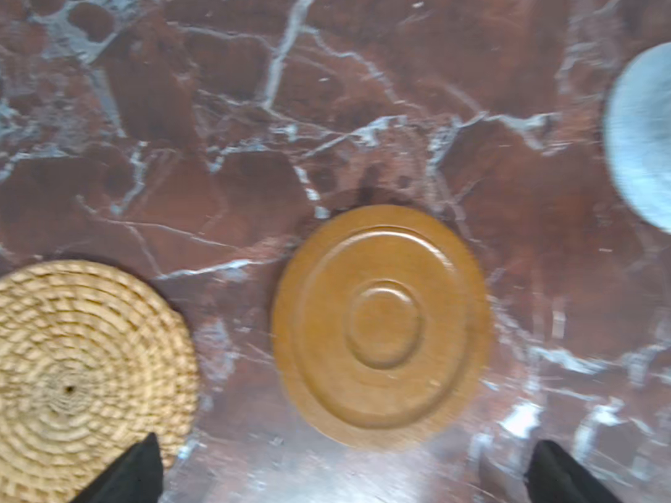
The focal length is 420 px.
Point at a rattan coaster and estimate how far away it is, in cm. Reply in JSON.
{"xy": [63, 364], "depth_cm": 17.9}
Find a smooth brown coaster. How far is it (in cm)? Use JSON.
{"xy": [380, 310], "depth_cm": 20.4}
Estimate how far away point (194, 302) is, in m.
0.195
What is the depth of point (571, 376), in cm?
22.8
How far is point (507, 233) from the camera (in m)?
0.224
